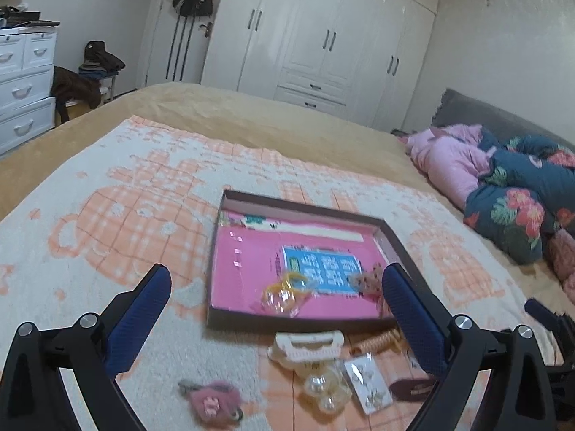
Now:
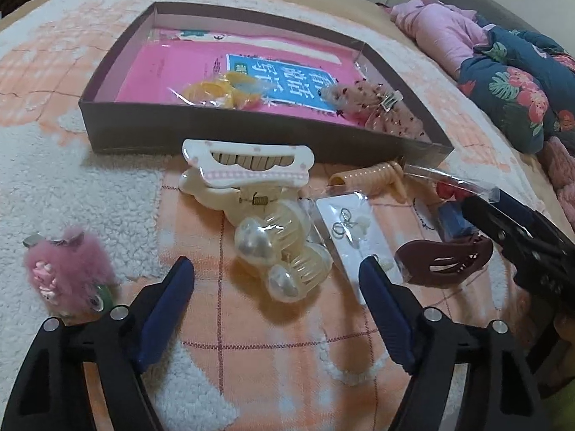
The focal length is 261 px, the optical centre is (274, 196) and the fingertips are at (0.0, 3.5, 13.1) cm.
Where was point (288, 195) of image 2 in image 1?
[330, 362]
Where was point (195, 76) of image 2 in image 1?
[265, 274]
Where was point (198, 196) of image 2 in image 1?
[281, 362]
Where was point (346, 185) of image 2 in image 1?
[361, 351]
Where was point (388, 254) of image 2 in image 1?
[384, 388]
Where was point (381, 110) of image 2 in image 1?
[388, 292]
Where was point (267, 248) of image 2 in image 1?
[321, 390]
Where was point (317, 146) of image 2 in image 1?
[345, 328]
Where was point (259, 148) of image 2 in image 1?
[315, 337]
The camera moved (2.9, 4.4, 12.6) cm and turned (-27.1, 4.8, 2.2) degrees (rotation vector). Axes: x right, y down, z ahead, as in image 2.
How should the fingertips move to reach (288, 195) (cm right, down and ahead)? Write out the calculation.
Same point in image 1: (330, 362)
Lens distortion: too large to triangulate
Estimated depth ≈ 13.7 cm
Right of the camera = (x - centre x) · depth / focal length = (288 - 274) · 13.7 / 261 = 0.7 cm
Down from the camera = (y - centre y) · depth / focal length = (195 - 196) · 13.7 / 261 = -0.1 cm
From the fingertips = (right, down, depth) - fingertips = (0.7, -0.1, 13.7) - (0.0, 3.5, 13.1) = (0.7, -3.6, 0.6) cm
Between the fingers? no
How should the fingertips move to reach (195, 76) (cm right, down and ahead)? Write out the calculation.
Same point in image 1: (265, 274)
Lens distortion: too large to triangulate
Estimated depth ≈ 20.5 cm
Right of the camera ≈ -7.1 cm
Down from the camera ≈ -10.6 cm
From the fingertips = (right, down, depth) - fingertips = (-7.1, -10.6, 20.5) - (0.0, 3.5, 13.1) = (-7.1, -14.1, 7.4) cm
Between the fingers? no
